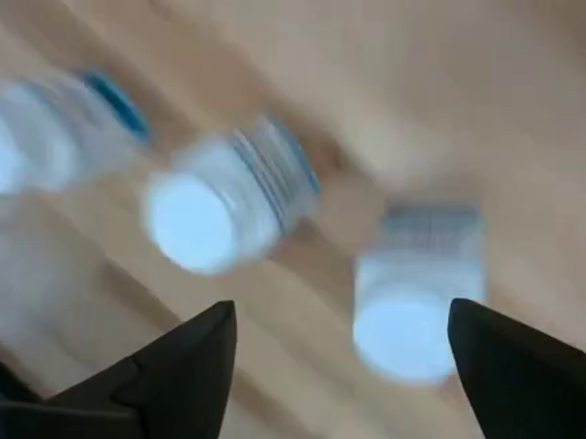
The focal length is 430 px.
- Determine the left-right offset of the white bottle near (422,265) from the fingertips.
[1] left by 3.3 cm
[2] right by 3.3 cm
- [2] right by 3.3 cm
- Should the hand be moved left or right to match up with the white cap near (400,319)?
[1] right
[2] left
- [1] right
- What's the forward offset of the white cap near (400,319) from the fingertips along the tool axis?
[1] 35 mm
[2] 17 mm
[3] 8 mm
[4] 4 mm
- [1] 35 mm
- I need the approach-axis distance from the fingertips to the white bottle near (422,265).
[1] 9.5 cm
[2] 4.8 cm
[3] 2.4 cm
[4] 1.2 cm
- [2] 4.8 cm
